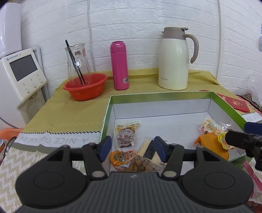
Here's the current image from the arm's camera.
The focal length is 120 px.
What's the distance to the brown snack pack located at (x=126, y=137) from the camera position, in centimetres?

22.5 centimetres

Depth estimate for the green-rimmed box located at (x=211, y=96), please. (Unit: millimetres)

299 millimetres

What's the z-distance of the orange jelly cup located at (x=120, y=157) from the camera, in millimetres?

197 millimetres

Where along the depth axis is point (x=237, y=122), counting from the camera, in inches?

7.7 inches

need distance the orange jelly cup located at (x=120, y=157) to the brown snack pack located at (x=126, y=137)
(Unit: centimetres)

4.2 centimetres

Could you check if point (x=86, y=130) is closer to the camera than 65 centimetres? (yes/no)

Yes

